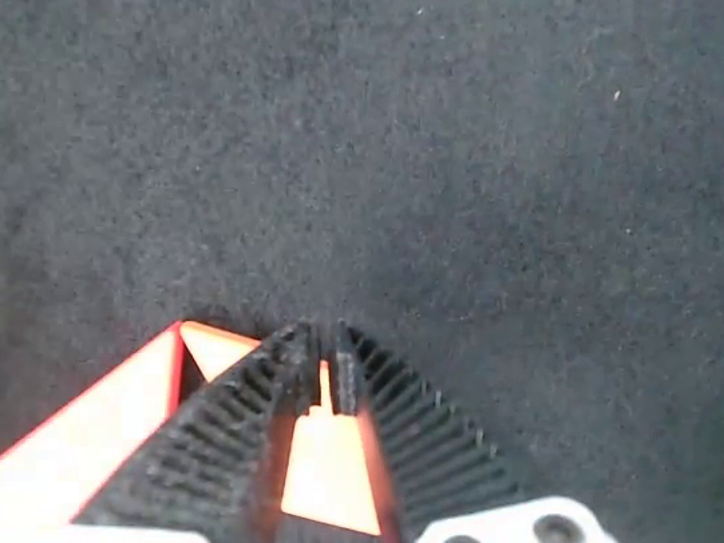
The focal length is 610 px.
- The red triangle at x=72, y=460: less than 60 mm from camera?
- No.
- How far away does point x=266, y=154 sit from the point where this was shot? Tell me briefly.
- Measured from the camera, point x=266, y=154 is 136 mm away.
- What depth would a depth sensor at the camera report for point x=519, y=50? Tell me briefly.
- The estimated depth of point x=519, y=50 from the camera is 134 mm.
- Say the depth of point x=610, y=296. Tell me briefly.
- Seen from the camera, point x=610, y=296 lies at a depth of 143 mm.
